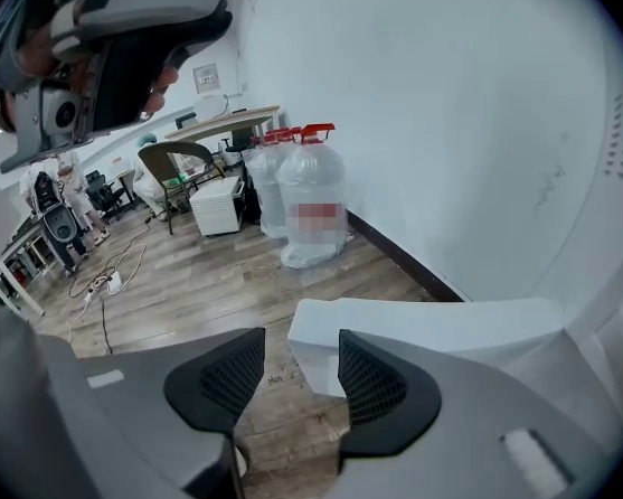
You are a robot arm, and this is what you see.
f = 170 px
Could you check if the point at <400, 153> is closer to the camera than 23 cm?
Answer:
no
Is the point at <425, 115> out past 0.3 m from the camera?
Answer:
yes
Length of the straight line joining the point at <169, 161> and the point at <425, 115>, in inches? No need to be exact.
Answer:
48
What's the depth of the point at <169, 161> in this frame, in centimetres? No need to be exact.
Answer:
73
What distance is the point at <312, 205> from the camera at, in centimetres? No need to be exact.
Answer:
60
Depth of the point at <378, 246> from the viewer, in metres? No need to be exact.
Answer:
0.75
